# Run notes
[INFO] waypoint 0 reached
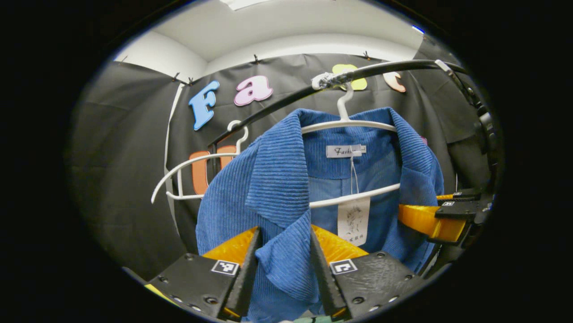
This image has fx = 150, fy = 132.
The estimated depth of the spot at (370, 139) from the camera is 148 mm.
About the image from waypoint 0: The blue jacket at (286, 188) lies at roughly 106 mm from the camera.
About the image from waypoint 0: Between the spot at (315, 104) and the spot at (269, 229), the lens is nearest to the spot at (269, 229).
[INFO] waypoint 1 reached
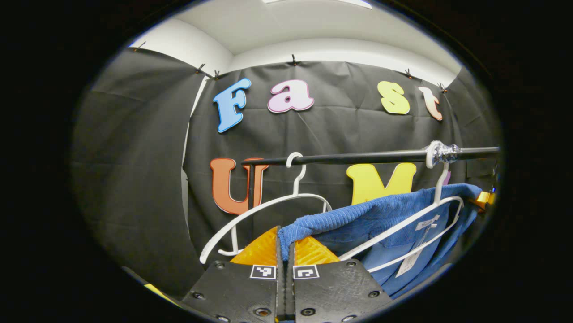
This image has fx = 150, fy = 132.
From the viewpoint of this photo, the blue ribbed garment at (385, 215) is 132 mm away.
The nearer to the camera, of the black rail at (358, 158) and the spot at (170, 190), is the black rail at (358, 158).
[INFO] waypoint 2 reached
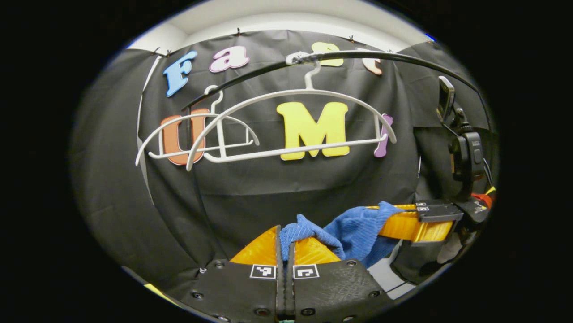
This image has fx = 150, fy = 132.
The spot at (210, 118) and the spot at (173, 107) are 240 mm apart.
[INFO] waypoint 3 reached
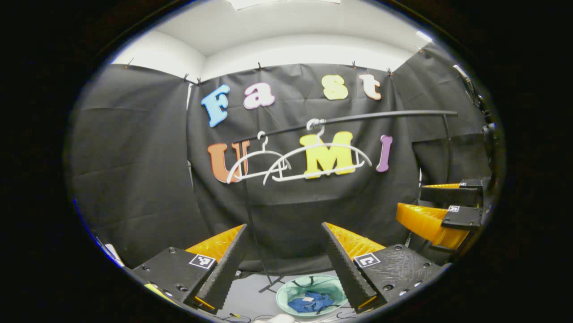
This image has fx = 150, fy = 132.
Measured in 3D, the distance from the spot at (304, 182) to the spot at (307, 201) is 148 mm.
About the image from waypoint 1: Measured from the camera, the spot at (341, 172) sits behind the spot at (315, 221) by 412 mm.
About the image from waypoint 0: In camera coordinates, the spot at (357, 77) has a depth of 125 mm.
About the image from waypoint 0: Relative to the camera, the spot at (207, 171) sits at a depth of 605 mm.
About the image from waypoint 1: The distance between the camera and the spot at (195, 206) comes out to 600 mm.
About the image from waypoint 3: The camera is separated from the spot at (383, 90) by 753 mm.
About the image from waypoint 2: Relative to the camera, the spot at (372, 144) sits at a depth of 635 mm.
